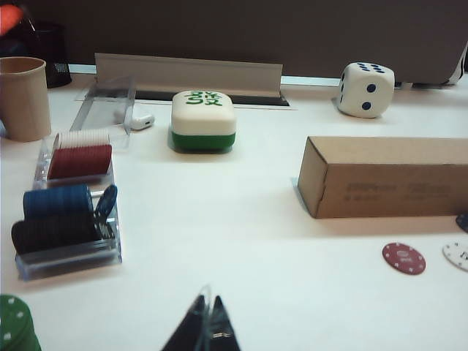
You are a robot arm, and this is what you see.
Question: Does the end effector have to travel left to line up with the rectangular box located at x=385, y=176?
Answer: Nope

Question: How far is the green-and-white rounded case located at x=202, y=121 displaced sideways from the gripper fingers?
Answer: 4 cm to the left, roughly.

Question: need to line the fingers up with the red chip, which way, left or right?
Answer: Right, that's it.

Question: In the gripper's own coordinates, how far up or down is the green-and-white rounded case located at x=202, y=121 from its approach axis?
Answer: Shift 6 cm down.

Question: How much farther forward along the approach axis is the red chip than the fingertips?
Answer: 17 cm along the approach axis.

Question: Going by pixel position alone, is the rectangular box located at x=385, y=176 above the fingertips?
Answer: Yep.

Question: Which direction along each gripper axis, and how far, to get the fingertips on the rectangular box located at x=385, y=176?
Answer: Go 15 cm to the right, 8 cm down and 23 cm forward.

